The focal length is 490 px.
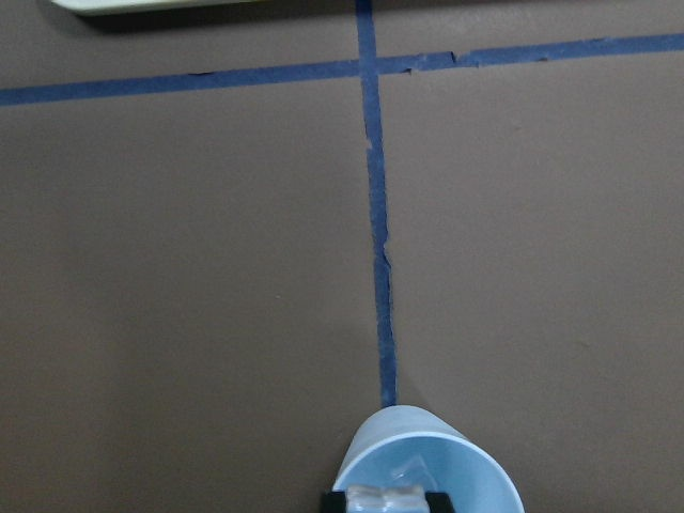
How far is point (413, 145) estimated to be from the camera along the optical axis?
27.7 centimetres

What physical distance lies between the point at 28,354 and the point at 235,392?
0.12m

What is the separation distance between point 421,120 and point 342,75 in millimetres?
52

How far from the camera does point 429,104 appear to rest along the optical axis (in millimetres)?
278

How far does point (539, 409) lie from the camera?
269mm

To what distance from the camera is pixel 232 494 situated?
0.893 ft

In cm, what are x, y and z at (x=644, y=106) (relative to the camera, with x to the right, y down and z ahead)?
(16.8, -8.3, 27.4)

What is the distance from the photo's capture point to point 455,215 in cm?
27.5

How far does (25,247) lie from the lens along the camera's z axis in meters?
0.28

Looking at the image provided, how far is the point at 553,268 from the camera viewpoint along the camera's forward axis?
27.2 cm

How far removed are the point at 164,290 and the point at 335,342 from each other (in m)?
0.10

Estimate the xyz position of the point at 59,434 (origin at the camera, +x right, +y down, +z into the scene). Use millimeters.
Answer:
(-160, 101, 277)

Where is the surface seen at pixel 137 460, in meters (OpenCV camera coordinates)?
(-0.115, 0.114, 0.275)

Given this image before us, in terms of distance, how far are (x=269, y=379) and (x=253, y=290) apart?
51 millimetres

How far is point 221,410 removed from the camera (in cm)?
27.5

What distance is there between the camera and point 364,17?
0.28 m

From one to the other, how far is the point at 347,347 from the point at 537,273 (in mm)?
112

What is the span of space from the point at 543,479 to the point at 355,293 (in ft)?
0.47
